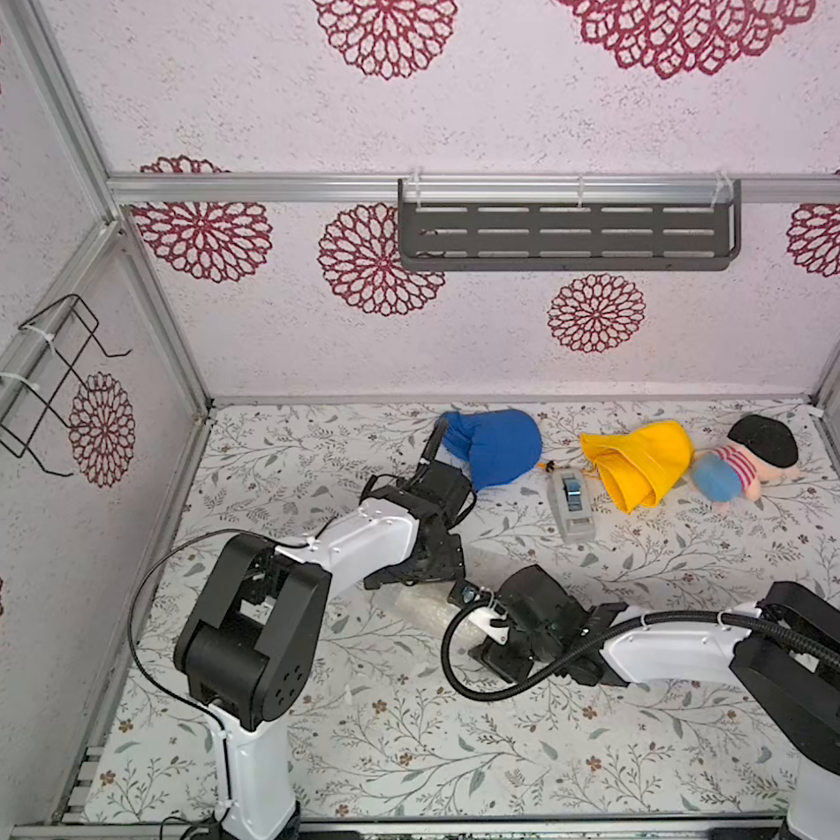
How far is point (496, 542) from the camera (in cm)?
104.6
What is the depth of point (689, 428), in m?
1.19
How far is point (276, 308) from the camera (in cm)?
112.3
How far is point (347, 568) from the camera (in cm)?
58.9
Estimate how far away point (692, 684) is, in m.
0.90
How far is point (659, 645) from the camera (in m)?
0.60
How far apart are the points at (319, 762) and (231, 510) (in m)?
0.45
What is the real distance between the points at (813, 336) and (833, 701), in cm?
86.3
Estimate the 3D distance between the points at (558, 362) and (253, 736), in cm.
87.1
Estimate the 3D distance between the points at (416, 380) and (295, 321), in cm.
24.4
